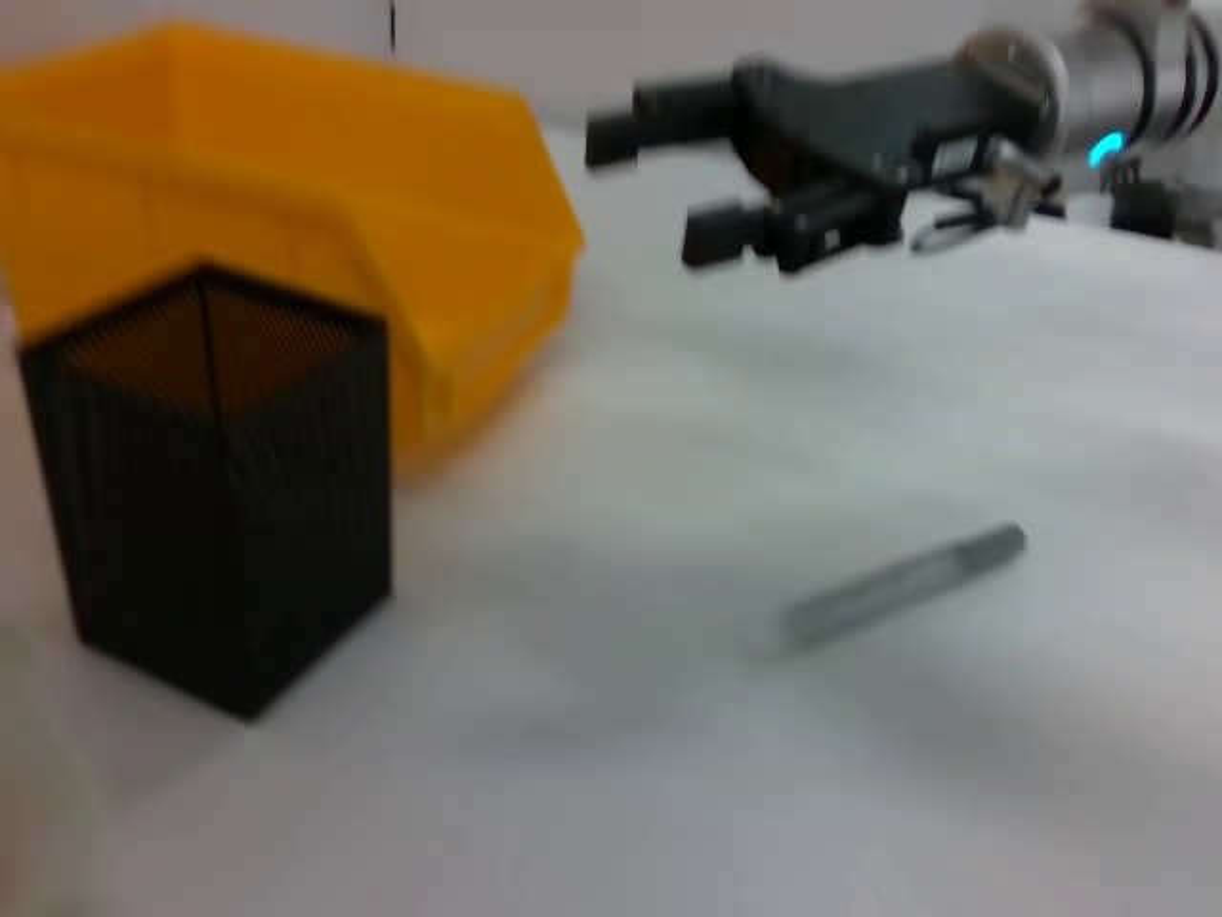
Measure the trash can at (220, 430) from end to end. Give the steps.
True span ≈ 13.2 cm
Edges: (187, 273), (276, 696)
Span in the image = √((276 - 187)² + (696 - 273)²) = 432 px
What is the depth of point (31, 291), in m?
0.48
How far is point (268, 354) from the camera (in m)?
0.37
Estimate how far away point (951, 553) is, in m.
0.43
